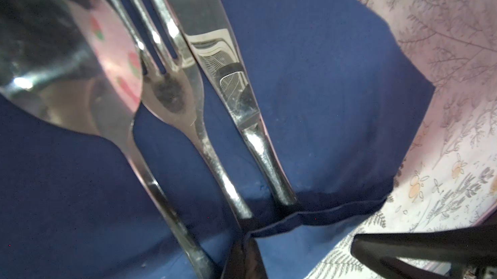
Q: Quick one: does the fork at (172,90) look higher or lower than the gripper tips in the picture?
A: Higher
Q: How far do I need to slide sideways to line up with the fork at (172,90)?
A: 2.5 centimetres left
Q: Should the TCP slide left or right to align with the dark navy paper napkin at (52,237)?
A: Left
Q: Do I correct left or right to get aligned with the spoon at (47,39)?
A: Left
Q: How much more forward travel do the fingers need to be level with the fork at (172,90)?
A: 1.5 centimetres
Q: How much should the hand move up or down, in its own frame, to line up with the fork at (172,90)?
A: 6.1 centimetres up
